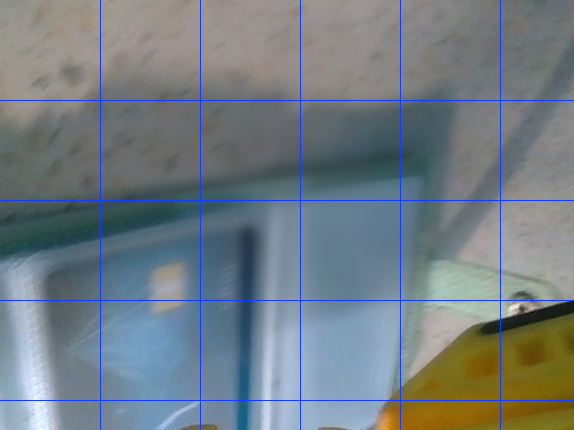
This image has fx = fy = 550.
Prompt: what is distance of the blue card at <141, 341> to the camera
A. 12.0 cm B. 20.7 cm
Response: A

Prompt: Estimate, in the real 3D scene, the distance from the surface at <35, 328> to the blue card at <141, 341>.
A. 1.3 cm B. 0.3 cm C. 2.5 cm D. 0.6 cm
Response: C

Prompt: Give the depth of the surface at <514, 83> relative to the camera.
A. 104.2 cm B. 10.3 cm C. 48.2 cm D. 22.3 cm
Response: D

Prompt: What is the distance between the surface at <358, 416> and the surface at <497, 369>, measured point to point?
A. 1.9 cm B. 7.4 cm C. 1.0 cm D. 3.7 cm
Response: B

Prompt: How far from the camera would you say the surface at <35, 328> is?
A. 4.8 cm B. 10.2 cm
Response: B

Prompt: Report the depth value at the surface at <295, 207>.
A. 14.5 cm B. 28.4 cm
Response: A

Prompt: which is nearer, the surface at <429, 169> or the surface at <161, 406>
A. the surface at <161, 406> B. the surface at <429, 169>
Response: A

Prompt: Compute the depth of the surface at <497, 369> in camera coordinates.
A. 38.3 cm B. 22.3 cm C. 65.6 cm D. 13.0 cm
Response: D

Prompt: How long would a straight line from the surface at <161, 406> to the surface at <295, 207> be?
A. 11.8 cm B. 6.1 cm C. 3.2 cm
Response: B

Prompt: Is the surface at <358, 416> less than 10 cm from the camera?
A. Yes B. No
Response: B

